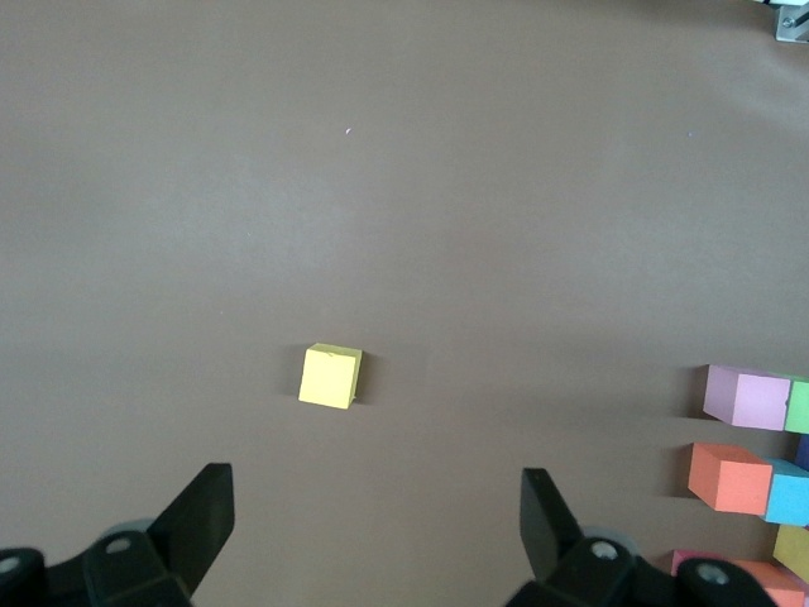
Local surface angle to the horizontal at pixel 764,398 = 1°
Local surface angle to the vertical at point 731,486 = 89°
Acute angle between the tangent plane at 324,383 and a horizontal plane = 1°
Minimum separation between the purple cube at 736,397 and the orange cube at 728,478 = 4 cm
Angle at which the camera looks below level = 86°
